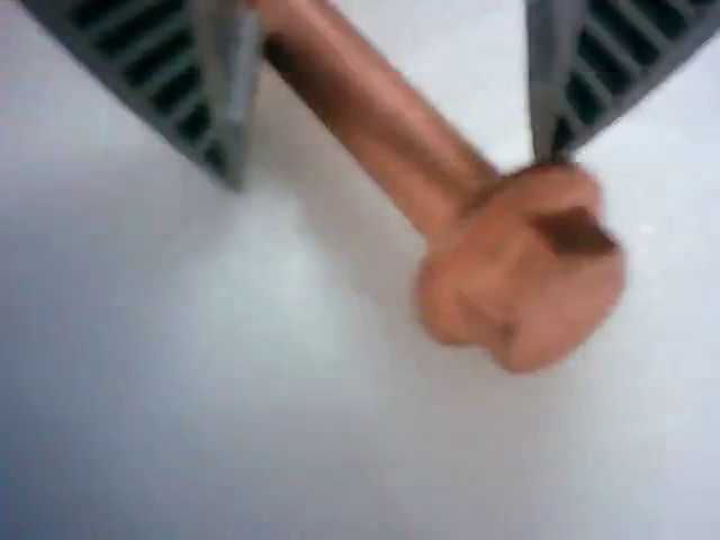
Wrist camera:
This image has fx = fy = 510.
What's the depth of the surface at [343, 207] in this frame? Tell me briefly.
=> I'd say 5.1 inches.
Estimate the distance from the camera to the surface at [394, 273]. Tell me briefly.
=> Approximately 5.3 inches.
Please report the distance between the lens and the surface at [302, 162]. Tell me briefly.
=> It's about 5.0 inches away.
